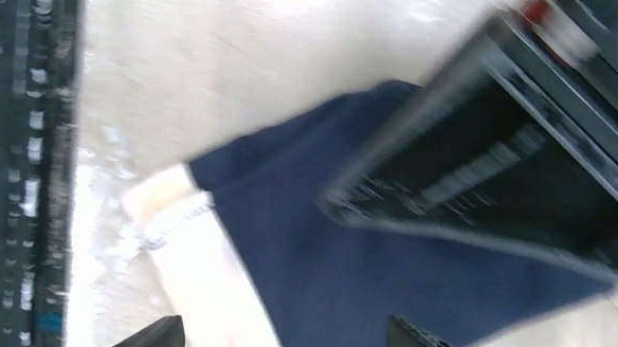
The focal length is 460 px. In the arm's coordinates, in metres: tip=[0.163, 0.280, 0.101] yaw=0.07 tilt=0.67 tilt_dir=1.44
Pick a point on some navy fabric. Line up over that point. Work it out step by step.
Navy fabric: at (340, 276)
Spot straight below the gripper: (255, 265)
Gap right in the picture: about 0.042 m
Gap up in the picture: about -0.006 m
Picture right, in the arm's axes = (cos(yaw), sin(yaw)) = (cos(0.07), sin(0.07)) = (0.998, 0.070)
Picture up, in the arm's axes = (-sin(yaw), cos(yaw)) = (-0.070, 0.998)
Move = gap right * picture right + gap up * picture up = 0.042 * (0.998, 0.070) + (-0.006) * (-0.070, 0.998) = (0.042, -0.003) m
New position = tip + move = (0.163, 0.280) + (0.042, -0.003) = (0.205, 0.277) m
Distance to move = sqrt(0.042^2 + (-0.003)^2) = 0.042 m
Already lined up (within 0.02 m)? 0.042 >= 0.02, so no
